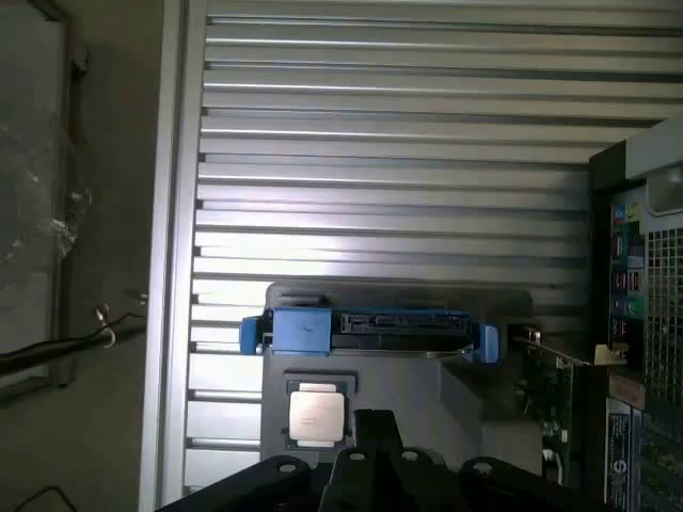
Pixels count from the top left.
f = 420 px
Operator: In this picture, how far from the camera is the disk seen at (368, 330)?
A: 189 mm B: 272 mm
Robot: A
Operator: need distance point (586, 290) to the disk seen at (368, 330)
A: 243 mm B: 2073 mm C: 496 mm D: 1015 mm
Robot: A
Operator: Looking at this photo, would you say point (153, 257) is nearer to the camera than point (541, 389)?
A: No B: Yes
Robot: A
Operator: Range to point (654, 269)?
A: 276 mm B: 388 mm
Robot: A
Operator: distance from camera to point (176, 329)?
A: 2669 mm B: 348 mm C: 686 mm D: 1353 mm
Robot: B
Operator: Give the depth of point (464, 85) relative to the camera.
A: 546 mm B: 144 mm C: 225 mm D: 350 mm
Robot: D
Operator: Give me the direct distance from point (464, 85) to point (271, 54).
A: 166 mm B: 304 mm
Robot: A
